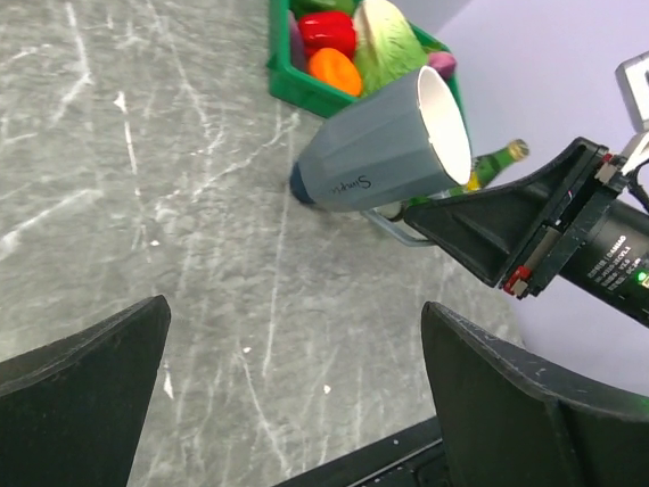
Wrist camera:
Query: Estimate the camera's range to the spot at pixel 374,303.
(A) 58.6 centimeters
(B) 105.6 centimeters
(C) 32.5 centimeters
(D) 18.1 centimeters
Result: (A)
Query: How far back from the lens is the spot at pixel 370,385?
(A) 78.0 centimeters
(B) 53.4 centimeters
Result: (B)
Query: For the spot at pixel 453,370 and the spot at pixel 442,117, which is farther from the camera?
(A) the spot at pixel 453,370
(B) the spot at pixel 442,117
Result: (B)
Query: I'd like to know the distance between the spot at pixel 211,437 and the spot at pixel 442,117.
(A) 315.9 centimeters
(B) 71.5 centimeters
(C) 34.0 centimeters
(D) 150.3 centimeters
Result: (C)
Query: closer to camera: the spot at pixel 49,147 or the spot at pixel 643,223?
(A) the spot at pixel 643,223
(B) the spot at pixel 49,147
Result: (A)
Query: Checking: how far is the spot at pixel 211,437 from my camera right now?
(A) 149.7 centimeters
(B) 40.3 centimeters
(C) 77.7 centimeters
(D) 20.9 centimeters
Result: (B)
